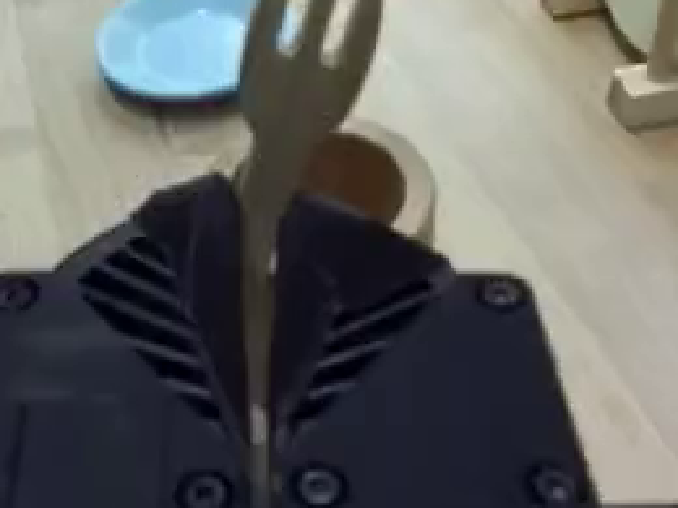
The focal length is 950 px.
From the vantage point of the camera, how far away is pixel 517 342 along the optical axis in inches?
5.47

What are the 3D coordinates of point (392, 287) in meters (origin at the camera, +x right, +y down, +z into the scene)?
(0.008, 0.005, 0.152)

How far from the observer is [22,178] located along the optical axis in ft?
1.071

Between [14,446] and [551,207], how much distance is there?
22.1cm

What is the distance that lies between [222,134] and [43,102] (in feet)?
0.246

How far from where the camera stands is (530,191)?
1.022 ft

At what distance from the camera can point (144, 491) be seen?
0.113 meters

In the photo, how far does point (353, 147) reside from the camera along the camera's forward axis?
244 millimetres

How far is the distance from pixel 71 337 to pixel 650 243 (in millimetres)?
207

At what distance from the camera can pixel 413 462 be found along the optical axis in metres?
0.121

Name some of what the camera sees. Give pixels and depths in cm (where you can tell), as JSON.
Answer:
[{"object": "fork", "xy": [293, 108]}, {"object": "container", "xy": [363, 183], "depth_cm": 24.6}]

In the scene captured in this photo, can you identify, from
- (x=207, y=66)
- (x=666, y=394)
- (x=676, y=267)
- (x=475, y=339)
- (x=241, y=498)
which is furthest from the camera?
(x=207, y=66)

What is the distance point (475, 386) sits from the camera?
132 millimetres

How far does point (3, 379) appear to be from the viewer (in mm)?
127

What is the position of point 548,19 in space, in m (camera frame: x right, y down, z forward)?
(0.081, -0.092, 0.374)

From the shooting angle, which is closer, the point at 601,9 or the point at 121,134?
the point at 121,134

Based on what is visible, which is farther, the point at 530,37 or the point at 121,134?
the point at 530,37

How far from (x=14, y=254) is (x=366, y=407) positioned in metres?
0.206
